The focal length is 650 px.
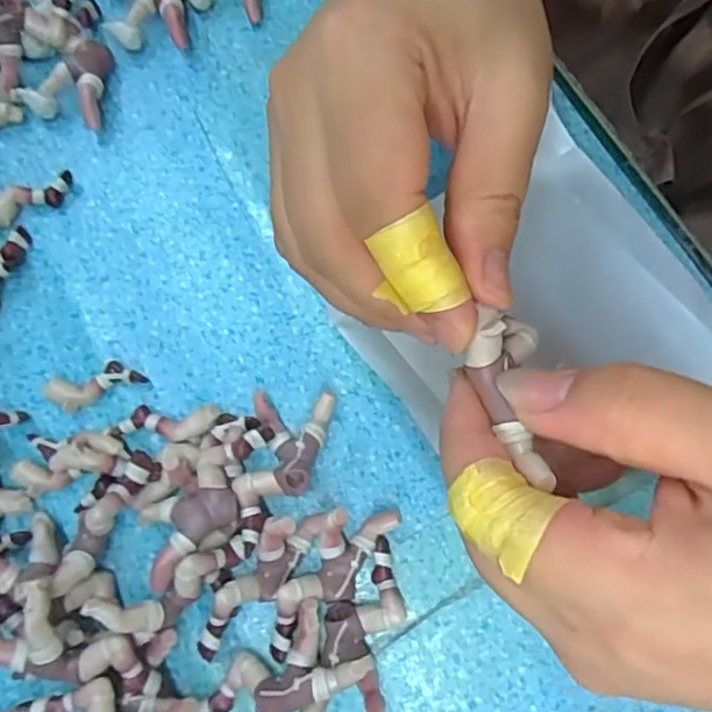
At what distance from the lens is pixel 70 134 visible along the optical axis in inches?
10.40

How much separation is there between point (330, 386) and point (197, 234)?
0.08m

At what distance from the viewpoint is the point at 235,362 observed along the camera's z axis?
24.1cm

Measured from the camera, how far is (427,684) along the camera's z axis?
21.5 centimetres

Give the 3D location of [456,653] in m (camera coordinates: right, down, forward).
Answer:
(0.034, 0.099, 0.216)

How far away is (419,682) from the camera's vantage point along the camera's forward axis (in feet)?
0.70

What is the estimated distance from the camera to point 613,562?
12.4 cm

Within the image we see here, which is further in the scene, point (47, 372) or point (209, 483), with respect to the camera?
point (47, 372)

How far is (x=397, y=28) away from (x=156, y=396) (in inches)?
6.02

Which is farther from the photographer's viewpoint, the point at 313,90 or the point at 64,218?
the point at 64,218

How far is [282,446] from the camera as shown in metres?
0.22

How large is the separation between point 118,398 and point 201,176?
0.305 ft

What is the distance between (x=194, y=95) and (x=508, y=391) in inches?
7.50

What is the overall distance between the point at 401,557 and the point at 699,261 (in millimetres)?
158

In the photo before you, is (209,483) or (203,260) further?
(203,260)

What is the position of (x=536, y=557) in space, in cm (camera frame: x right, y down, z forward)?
(3.6, 4.0, 12.9)

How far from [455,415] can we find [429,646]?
101 mm

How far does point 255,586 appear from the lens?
0.21 m

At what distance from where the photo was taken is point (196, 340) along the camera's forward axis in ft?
0.80

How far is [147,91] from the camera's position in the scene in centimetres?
26.7

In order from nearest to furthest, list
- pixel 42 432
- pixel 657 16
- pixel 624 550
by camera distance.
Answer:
pixel 624 550, pixel 42 432, pixel 657 16

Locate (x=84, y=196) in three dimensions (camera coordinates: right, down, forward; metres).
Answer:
(-0.108, -0.063, 0.258)

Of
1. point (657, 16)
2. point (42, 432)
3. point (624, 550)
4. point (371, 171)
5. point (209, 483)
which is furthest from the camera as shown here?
point (657, 16)
